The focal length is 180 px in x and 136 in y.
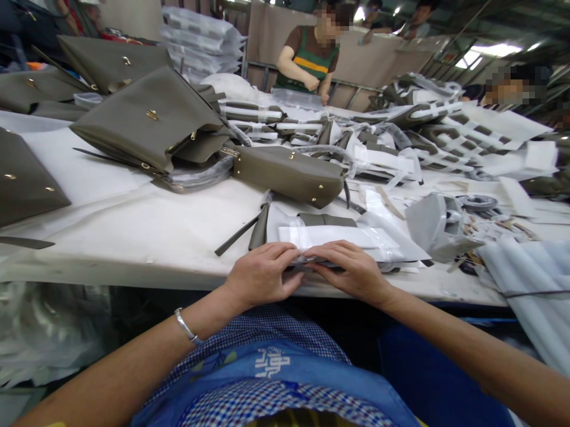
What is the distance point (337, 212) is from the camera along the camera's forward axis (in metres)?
0.51

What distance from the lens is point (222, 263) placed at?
1.061 feet

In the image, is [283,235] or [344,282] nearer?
[344,282]

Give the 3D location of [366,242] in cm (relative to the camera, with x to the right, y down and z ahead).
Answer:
(15.4, 7.5, 37.2)

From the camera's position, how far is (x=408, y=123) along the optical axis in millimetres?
776

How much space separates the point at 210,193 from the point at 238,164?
0.13 meters

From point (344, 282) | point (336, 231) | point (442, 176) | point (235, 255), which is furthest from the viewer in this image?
point (442, 176)

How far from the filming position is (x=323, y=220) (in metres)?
0.41

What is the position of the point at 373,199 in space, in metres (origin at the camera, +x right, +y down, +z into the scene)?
(0.257, -0.056, 0.579)

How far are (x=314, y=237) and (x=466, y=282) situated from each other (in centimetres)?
38.2

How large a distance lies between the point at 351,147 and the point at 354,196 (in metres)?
0.21

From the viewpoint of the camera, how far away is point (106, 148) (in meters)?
0.32

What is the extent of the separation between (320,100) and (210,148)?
4.190ft

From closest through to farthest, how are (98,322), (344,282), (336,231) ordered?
(344,282), (336,231), (98,322)

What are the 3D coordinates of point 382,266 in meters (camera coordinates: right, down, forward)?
(0.179, 0.131, 0.367)

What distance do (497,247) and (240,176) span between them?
2.075 ft

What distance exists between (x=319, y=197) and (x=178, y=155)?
37.4 cm

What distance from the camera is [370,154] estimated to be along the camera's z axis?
0.65 m

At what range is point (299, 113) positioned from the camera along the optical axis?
1.15m

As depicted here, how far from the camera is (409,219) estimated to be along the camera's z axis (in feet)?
1.89

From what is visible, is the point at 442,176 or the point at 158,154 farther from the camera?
the point at 442,176

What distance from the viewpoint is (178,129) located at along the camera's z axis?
0.38 metres

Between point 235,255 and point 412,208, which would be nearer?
point 235,255
